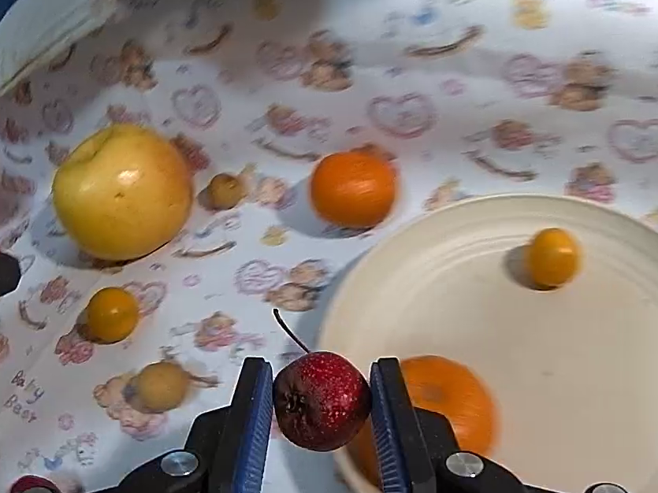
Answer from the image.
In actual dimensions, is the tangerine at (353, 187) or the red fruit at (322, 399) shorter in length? the red fruit
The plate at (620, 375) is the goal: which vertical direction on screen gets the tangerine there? down
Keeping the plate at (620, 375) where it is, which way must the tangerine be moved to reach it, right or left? right
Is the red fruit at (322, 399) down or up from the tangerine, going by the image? down
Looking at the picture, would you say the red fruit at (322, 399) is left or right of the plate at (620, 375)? left
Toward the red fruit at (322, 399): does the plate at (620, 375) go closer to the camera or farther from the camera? closer
